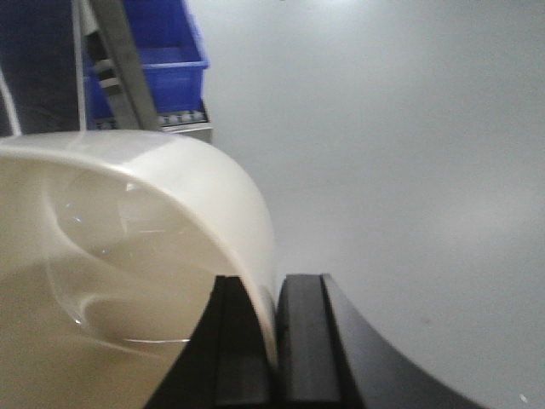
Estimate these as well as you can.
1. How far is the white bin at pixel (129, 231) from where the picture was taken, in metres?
Around 0.162 m.
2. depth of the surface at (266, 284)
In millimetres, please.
Maybe 106 mm.
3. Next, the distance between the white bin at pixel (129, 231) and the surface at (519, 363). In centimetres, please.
My estimate is 131.8 cm.
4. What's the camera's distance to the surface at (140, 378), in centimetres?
16.3 cm.
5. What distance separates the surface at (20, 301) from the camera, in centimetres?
Around 15.3 cm.
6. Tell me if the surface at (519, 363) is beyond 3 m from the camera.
nope
